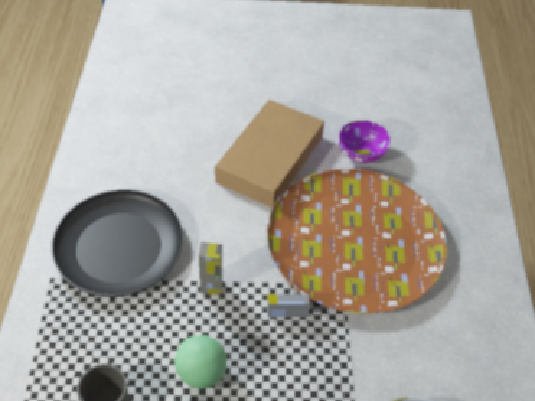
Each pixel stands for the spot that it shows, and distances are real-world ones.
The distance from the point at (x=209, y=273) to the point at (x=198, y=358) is 0.14 m.
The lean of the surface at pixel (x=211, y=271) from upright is 0 deg.
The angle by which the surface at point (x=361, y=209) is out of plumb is 90 deg.
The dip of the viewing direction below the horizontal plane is 51 deg.
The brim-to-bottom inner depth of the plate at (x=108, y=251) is 0.02 m.
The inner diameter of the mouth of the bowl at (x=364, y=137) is 0.08 m.
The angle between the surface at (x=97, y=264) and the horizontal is 0 deg.
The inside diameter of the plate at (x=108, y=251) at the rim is 0.19 m.
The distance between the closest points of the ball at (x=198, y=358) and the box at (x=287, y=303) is 0.09 m.
